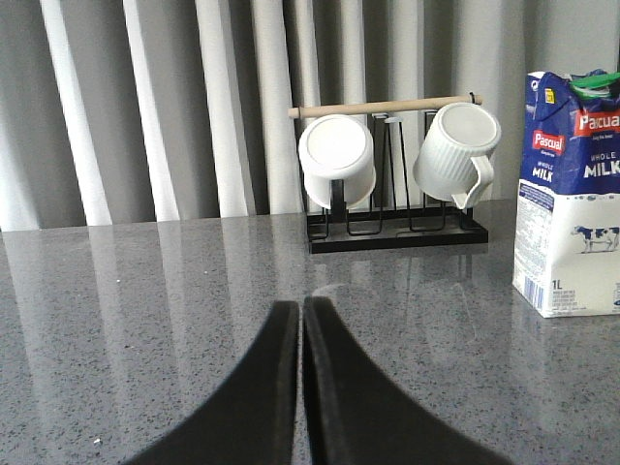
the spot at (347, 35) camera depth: 704 mm
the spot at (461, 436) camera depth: 64 mm
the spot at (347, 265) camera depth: 555 mm
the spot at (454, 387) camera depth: 335 mm
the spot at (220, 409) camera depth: 69 mm
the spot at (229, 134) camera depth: 756 mm
